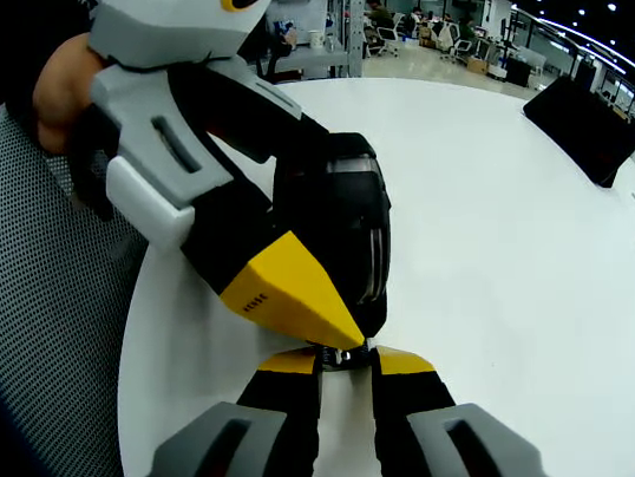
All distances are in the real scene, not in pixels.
Point (413, 327) and point (485, 142) are 253 mm apart.
Of point (485, 142) and point (413, 327), the shallower in depth is point (413, 327).
Measured from the camera, point (491, 130) is 261 mm away.
Seen from the camera, point (418, 187) lies at a depth of 195 mm.
Between point (418, 187) and point (256, 331), the distance is 165 mm.
Point (256, 331) appears at a camera distance of 135 mm.
